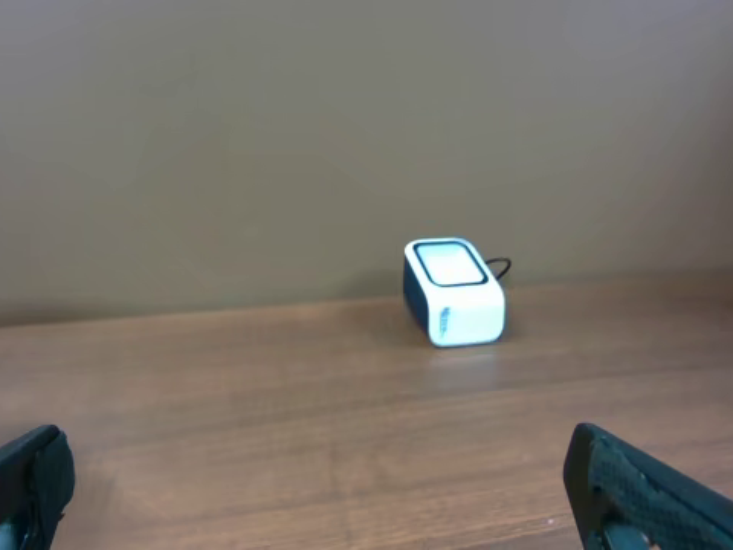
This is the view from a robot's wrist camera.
Compute the depth of the surface at (190,129) in camera coordinates. Give it in centimetres. Leave out the unit.
54.6
From the camera's viewpoint, is the surface at (125,268) closer in than the surface at (608,150)? (yes/no)
Yes
Would you say the surface at (358,291) is behind the surface at (336,397), depth-wise, from the camera's view? (yes/no)
Yes
Checking: how far is the surface at (6,491) from my camera right now? Give it in centimetres. Leave out the unit.
7.1
